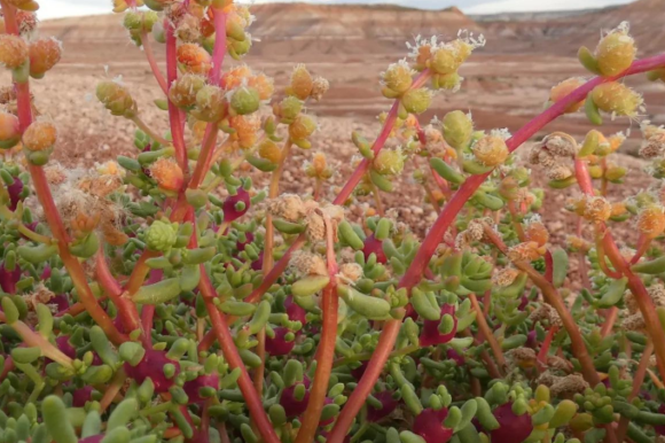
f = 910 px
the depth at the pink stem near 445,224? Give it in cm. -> 11.6
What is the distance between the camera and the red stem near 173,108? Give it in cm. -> 11.7
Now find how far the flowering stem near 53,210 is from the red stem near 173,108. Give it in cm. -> 2.0
